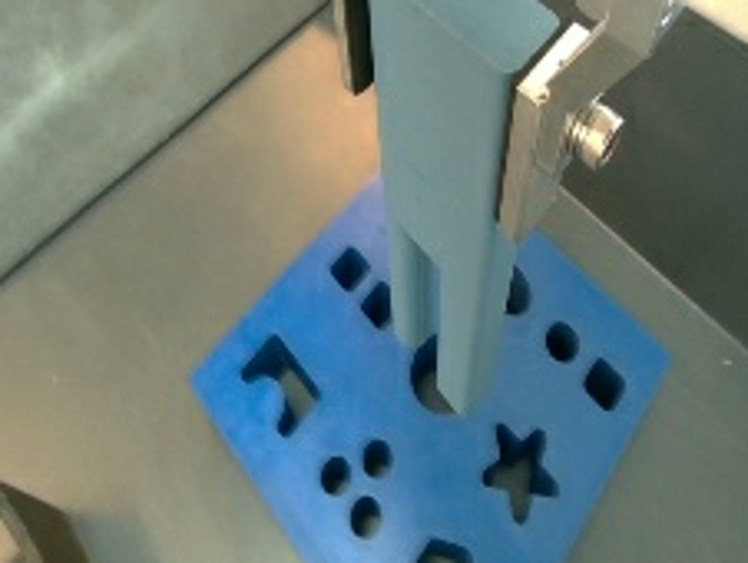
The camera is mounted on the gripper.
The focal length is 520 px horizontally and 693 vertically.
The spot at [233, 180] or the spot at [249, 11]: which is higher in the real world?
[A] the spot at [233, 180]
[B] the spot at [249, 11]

[B]

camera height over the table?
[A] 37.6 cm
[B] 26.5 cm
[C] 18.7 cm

[A]

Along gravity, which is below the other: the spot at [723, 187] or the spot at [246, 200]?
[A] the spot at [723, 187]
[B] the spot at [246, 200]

[B]

